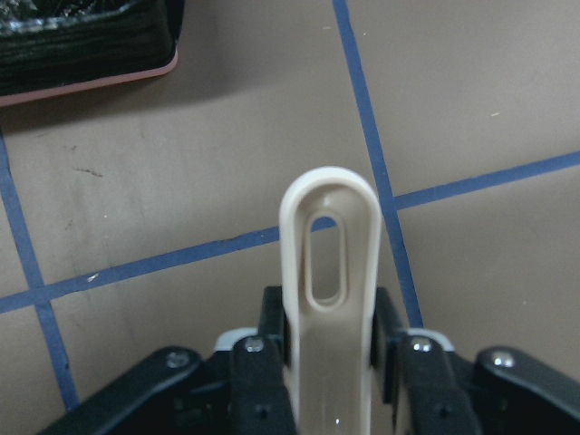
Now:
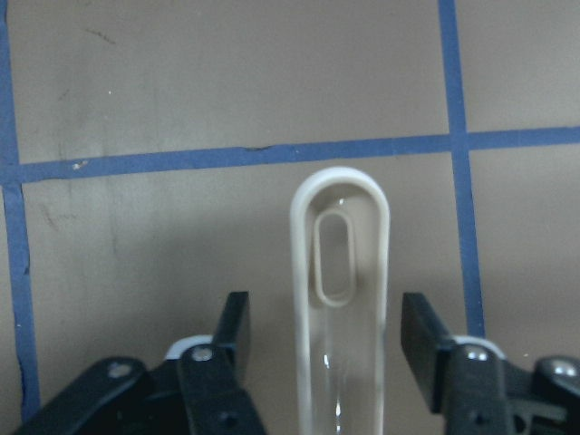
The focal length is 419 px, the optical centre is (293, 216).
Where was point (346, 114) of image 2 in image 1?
hidden
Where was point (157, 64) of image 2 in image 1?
[138, 186]
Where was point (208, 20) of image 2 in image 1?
[173, 143]
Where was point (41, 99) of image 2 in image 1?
[51, 231]
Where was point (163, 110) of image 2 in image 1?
[150, 222]
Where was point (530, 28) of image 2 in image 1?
[432, 102]
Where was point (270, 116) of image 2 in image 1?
[235, 212]
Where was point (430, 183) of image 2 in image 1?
hidden
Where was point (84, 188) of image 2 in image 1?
[100, 295]
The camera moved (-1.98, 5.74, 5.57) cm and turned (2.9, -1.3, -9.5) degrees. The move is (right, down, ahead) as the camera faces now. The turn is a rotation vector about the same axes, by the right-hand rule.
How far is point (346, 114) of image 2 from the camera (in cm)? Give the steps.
In image 1: hidden, so can't triangulate
Depth ≈ 21.9 cm
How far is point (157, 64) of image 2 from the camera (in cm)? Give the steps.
In image 1: (138, 186)
Lens distortion: small
Corrected for the turn = (138, 186) rotated by (-2.9, 1.3, 9.5) degrees = (154, 183)
Disparity in y = 183 − 64 = 119 px
Pixels from centre = 183 − 216 = -33 px
Depth = (focal length × move down − pixels from centre × move ahead) / disparity = (419 × 5.74 − (-33) × 5.57) / 119 = (2405.06 − (-183.81)) / 119 = 2588.87 / 119 = 21.8 cm
